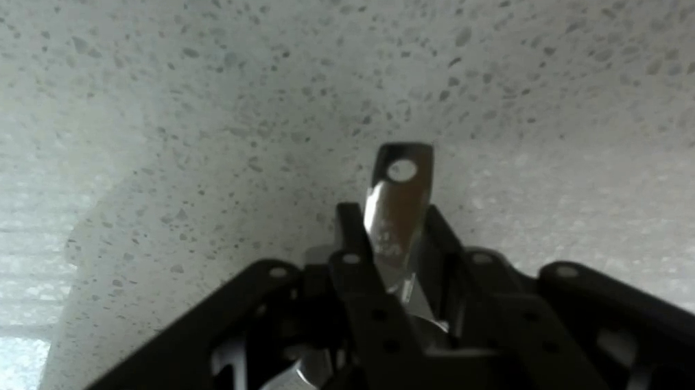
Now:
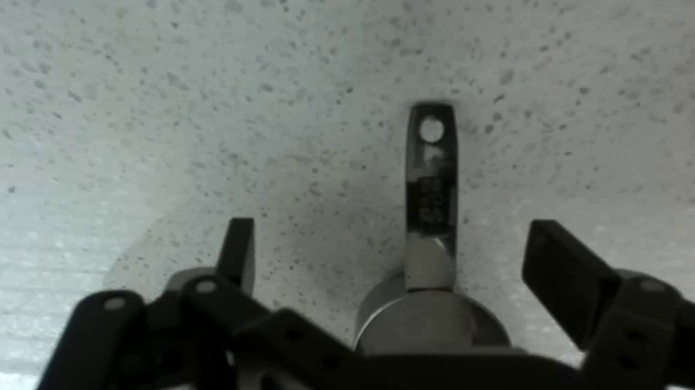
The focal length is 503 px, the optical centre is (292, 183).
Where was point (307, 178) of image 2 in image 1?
[246, 152]
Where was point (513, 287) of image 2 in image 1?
hidden
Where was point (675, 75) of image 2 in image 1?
[650, 32]
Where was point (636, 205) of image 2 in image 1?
[602, 175]
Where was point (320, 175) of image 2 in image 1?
[259, 149]
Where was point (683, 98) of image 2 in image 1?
[658, 58]
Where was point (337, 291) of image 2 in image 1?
hidden
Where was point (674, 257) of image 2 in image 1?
[640, 226]
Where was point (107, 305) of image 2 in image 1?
on the gripper
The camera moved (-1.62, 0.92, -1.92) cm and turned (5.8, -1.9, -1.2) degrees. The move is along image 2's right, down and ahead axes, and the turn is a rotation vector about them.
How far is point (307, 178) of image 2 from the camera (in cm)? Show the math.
Match in image 1: (246, 152)
Lens distortion: small
With the camera's turn undone = (246, 152) rotated by (-5.8, 1.9, 1.2) degrees = (263, 202)
Shift in x = 263 - 307 = -44 px
Pixels from centre = 263 - 292 = -29 px
Depth = (focal length * move right - pixels from centre * move ahead) / shift = (503 * (-1.62) - (-29) * (-1.92)) / (-44) = (-814.86 - 55.68) / (-44) = -870.54 / (-44) = 19.8 cm
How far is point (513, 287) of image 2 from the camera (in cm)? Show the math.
Match in image 1: hidden, so can't triangulate
Depth ≈ 22.6 cm
